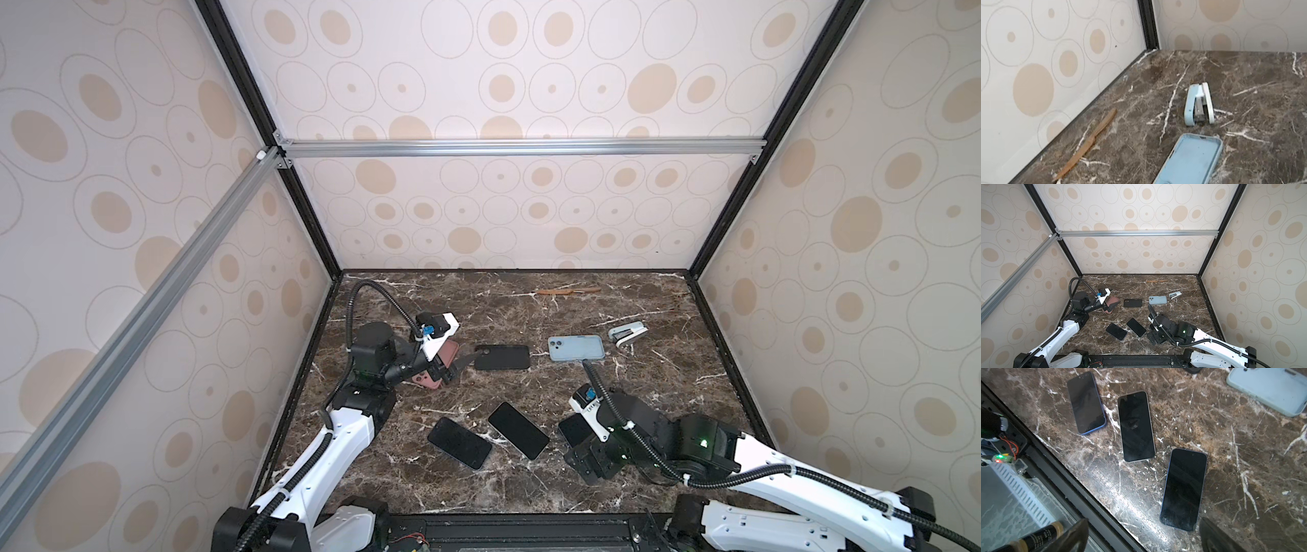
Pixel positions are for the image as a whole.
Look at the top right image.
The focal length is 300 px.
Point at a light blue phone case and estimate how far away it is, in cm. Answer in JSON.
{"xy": [1186, 172], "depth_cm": 47.1}
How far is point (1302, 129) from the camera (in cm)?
47.8
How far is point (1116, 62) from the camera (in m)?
0.834
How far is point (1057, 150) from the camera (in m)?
0.611
